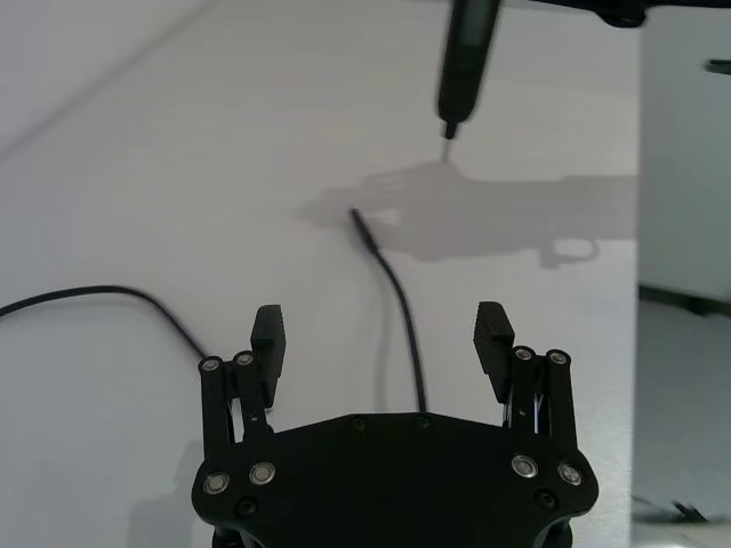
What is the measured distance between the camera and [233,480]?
104 millimetres

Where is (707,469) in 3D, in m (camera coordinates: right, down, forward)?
(0.654, 0.370, 0.849)

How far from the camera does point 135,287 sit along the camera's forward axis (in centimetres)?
28.9

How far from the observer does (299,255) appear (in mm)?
301

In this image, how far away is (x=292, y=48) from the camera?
18.33 inches

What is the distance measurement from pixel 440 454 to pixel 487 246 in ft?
0.697

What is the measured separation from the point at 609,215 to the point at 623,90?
0.163m

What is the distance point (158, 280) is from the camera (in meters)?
0.291

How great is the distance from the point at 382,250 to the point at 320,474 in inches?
8.17

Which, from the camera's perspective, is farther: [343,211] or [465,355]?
[343,211]

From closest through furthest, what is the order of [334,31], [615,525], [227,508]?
[227,508] → [615,525] → [334,31]

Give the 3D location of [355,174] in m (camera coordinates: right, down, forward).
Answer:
(-0.007, -0.079, 0.350)

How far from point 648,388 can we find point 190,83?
40.25 inches

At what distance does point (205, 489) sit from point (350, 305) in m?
0.177

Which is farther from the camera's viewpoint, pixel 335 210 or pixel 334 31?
pixel 334 31

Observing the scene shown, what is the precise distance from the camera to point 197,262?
0.981ft

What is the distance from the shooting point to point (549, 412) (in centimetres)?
13.1

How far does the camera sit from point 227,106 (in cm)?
41.0

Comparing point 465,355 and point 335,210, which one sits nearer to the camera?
point 465,355

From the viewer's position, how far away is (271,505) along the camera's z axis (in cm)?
9.7

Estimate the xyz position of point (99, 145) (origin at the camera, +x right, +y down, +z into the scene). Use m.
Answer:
(-0.226, -0.111, 0.380)

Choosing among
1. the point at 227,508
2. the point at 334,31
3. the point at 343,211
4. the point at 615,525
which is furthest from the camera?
the point at 334,31

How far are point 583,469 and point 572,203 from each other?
260 mm
